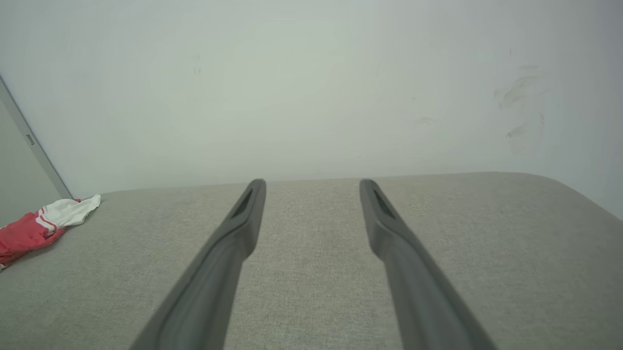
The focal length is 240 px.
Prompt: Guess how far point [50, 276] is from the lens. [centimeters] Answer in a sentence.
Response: In this image, the depth of point [50, 276] is roughly 31.8 cm.

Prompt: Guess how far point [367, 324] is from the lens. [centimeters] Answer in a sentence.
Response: In this image, the depth of point [367, 324] is roughly 21.3 cm.

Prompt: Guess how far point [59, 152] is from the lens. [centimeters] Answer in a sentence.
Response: In this image, the depth of point [59, 152] is roughly 78.8 cm.

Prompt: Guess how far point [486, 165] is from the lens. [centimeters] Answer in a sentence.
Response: In this image, the depth of point [486, 165] is roughly 58.4 cm.

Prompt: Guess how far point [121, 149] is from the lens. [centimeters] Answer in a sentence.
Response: In this image, the depth of point [121, 149] is roughly 73.9 cm.

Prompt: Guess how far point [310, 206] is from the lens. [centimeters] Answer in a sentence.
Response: In this image, the depth of point [310, 206] is roughly 39.4 cm.

